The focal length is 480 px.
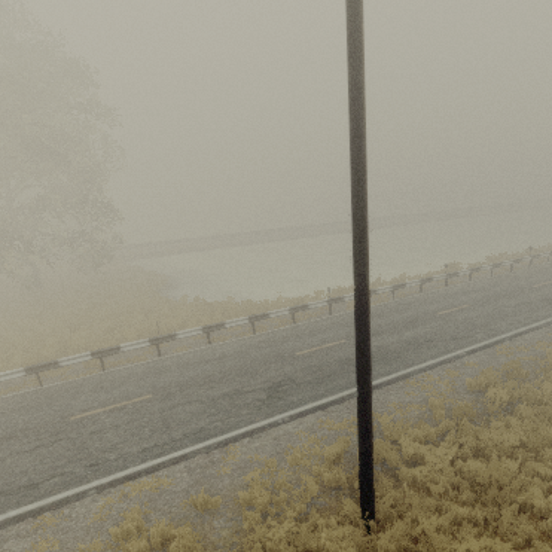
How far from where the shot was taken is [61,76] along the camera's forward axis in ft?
101

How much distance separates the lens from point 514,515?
26.8 feet

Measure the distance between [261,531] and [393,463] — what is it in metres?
3.47

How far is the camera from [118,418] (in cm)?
1365

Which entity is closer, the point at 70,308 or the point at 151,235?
the point at 70,308

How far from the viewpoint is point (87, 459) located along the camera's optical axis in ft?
38.7

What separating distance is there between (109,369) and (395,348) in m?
10.6

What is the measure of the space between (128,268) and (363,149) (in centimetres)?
3471

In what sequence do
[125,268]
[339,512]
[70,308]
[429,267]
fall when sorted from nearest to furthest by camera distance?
[339,512] < [70,308] < [429,267] < [125,268]

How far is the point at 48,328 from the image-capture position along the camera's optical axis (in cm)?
2404

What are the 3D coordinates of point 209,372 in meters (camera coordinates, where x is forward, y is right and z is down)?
(16.39, -2.21, 3.36)

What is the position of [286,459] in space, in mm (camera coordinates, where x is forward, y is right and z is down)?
(11083, 258, 4438)

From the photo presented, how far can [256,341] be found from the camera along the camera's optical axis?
63.7ft

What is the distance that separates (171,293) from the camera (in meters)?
31.9

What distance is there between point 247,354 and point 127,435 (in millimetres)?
5968

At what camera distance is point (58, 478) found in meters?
11.1

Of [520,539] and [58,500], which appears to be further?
[58,500]

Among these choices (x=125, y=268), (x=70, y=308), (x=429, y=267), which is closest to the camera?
(x=70, y=308)

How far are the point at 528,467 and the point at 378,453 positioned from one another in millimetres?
3403

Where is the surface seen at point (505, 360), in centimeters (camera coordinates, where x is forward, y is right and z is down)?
(1546, 802, 294)

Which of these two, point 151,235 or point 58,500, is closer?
point 58,500
